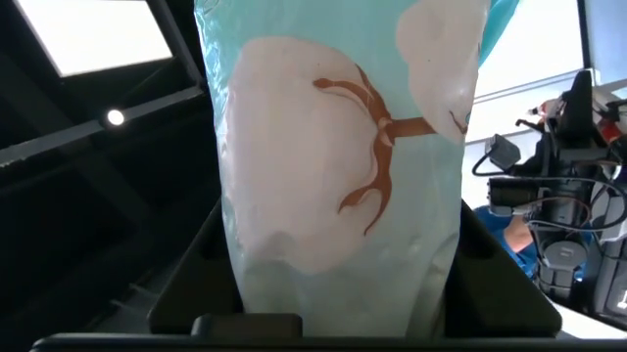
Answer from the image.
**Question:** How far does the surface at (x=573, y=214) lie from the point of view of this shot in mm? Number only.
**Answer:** 451

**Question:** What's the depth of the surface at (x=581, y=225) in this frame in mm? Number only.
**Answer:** 451

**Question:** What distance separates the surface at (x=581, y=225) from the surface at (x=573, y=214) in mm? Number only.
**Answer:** 19

